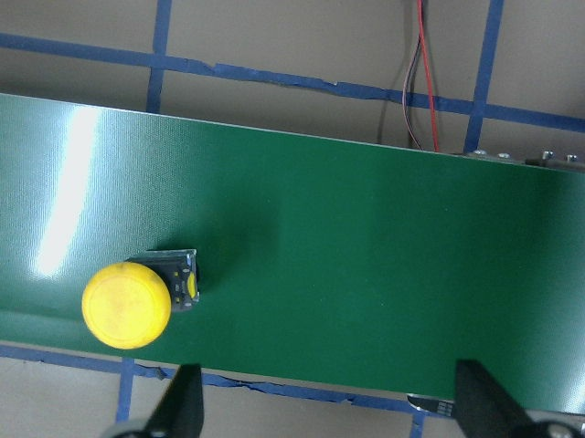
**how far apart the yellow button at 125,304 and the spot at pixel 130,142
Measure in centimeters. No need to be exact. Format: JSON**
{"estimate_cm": 10}

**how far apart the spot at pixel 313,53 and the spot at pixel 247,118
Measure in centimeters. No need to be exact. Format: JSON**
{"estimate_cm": 7}

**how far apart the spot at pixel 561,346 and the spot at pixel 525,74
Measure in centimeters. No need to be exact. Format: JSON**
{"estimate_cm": 19}

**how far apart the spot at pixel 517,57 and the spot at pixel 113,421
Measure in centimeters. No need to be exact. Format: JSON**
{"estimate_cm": 42}

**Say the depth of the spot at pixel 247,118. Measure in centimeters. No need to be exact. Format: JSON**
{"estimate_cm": 31}

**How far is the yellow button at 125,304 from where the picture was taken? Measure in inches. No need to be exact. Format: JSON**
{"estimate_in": 8}

